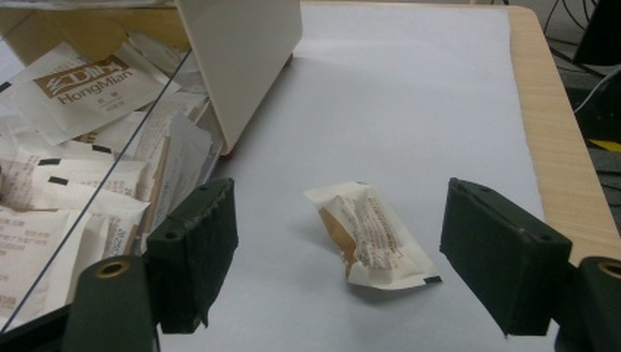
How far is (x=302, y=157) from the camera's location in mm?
209

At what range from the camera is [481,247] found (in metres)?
0.08

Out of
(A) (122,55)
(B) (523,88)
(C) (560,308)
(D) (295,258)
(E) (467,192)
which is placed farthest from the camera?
(B) (523,88)

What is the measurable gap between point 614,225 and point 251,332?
0.21m

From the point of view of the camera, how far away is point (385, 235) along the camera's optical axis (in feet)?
0.52

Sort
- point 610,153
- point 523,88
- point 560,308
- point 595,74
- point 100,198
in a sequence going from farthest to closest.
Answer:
point 595,74, point 610,153, point 523,88, point 100,198, point 560,308

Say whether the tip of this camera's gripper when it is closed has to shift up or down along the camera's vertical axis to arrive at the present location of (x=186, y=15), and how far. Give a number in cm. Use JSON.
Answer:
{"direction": "up", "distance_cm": 7.4}

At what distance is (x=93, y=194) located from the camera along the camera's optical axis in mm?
136

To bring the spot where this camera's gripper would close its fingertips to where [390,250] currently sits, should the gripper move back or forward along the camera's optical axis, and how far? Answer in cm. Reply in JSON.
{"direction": "forward", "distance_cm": 4.1}

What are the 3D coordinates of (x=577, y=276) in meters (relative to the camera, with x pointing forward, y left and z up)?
(0.063, -0.053, -0.020)

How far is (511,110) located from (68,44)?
0.29m

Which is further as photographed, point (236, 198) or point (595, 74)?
point (595, 74)

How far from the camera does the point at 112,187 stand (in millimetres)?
140

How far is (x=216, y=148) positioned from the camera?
179mm

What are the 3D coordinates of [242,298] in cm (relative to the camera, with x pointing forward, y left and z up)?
(15.0, 3.2, -5.8)

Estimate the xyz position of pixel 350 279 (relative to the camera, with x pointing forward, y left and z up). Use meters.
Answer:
(0.143, -0.018, -0.046)

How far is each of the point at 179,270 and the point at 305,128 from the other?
171 mm

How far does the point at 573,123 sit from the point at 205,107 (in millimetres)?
263

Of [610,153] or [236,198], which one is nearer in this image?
[236,198]

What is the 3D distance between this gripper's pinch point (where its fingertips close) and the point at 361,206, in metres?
0.05

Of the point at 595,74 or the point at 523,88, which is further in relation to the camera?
the point at 595,74

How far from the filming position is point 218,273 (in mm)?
83

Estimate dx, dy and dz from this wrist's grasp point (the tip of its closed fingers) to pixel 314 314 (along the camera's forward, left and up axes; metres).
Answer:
(0.031, 0.007, -0.056)

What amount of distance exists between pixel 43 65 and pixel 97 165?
8.5 cm

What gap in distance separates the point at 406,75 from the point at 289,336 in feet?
0.71

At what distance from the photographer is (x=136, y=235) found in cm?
13.3

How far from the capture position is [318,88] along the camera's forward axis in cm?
25.9
